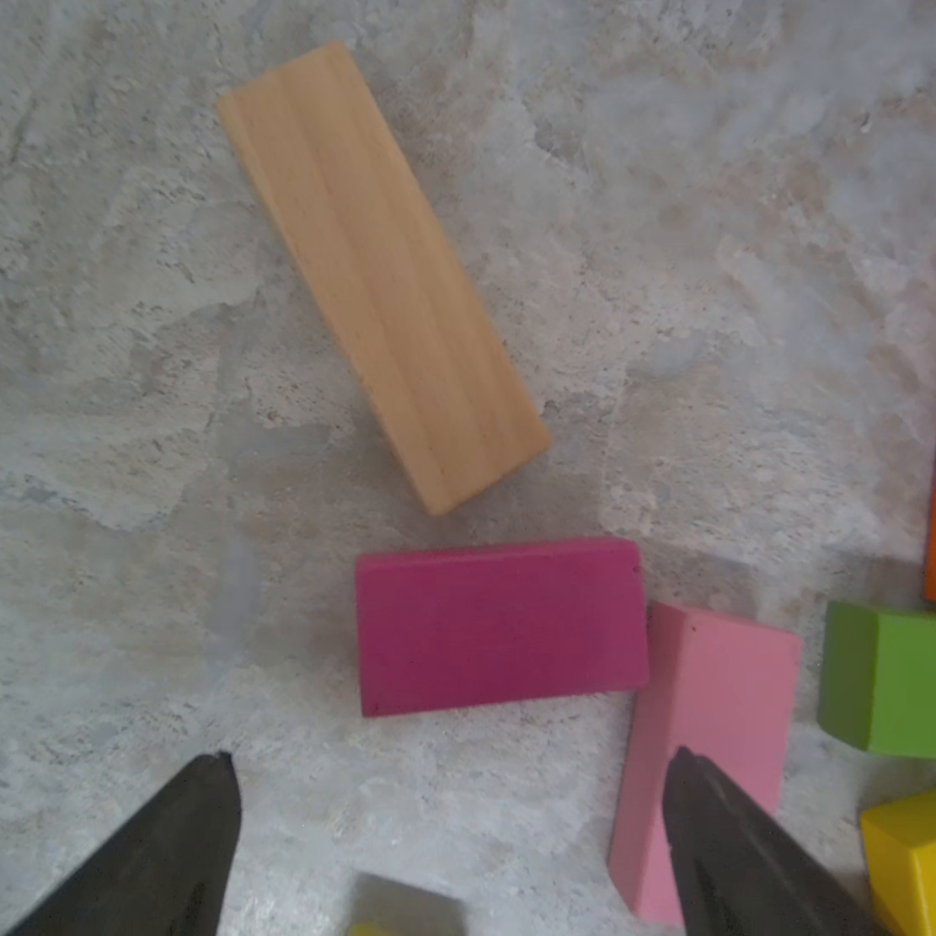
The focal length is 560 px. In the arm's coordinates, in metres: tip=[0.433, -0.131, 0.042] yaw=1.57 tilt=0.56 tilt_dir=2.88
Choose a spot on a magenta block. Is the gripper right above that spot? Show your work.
Magenta block: pixel (498, 625)
Going straight down, the gripper lands at: (434, 716)
Gap right in the picture ≈ 0.011 m
Gap up in the picture ≈ 0.020 m
Picture right, in the arm's axes = (cos(yaw), sin(yaw)) = (cos(1.57), sin(1.57)) = (0.001, 1.000)
Picture up, in the arm's axes = (-sin(yaw), cos(yaw)) = (-1.000, 0.001)
Move = gap right * picture right + gap up * picture up = 0.011 * (0.001, 1.000) + 0.020 * (-1.000, 0.001) = (-0.020, 0.011) m
Goal = tip + move = (0.433, -0.131) + (-0.020, 0.011) = (0.413, -0.120) m
Length of the move = sqrt((-0.020)^2 + 0.011^2) = 0.023 m
Lined up (within 0.02 m)? 0.023 >= 0.02, so no
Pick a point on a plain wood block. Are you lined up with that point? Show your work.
Plain wood block: pixel (382, 274)
Going straight down, the gripper lands at: (434, 716)
Gap right in the picture ≈ -0.012 m
Gap up in the picture ≈ 0.085 m
Picture right, in the arm's axes = (cos(yaw), sin(yaw)) = (cos(1.57), sin(1.57)) = (0.001, 1.000)
Picture up, in the arm's axes = (-sin(yaw), cos(yaw)) = (-1.000, 0.001)
Move = gap right * picture right + gap up * picture up = -0.012 * (0.001, 1.000) + 0.085 * (-1.000, 0.001) = (-0.085, -0.012) m
Goal = tip + move = (0.433, -0.131) + (-0.085, -0.012) = (0.348, -0.143) m
Length of the move = sqrt((-0.085)^2 + (-0.012)^2) = 0.086 m
Lined up (within 0.02 m)? 0.086 >= 0.02, so no
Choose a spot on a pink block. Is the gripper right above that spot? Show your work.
Pink block: pixel (709, 696)
Going straight down, the gripper lands at: (434, 716)
Gap right in the picture ≈ 0.054 m
Gap up in the picture ≈ 0.006 m
Picture right, in the arm's axes = (cos(yaw), sin(yaw)) = (cos(1.57), sin(1.57)) = (0.001, 1.000)
Picture up, in the arm's axes = (-sin(yaw), cos(yaw)) = (-1.000, 0.001)
Move = gap right * picture right + gap up * picture up = 0.054 * (0.001, 1.000) + 0.006 * (-1.000, 0.001) = (-0.006, 0.054) m
Goal = tip + move = (0.433, -0.131) + (-0.006, 0.054) = (0.427, -0.077) m
Length of the move = sqrt((-0.006)^2 + 0.054^2) = 0.054 m
Lined up (within 0.02 m)? 0.054 >= 0.02, so no
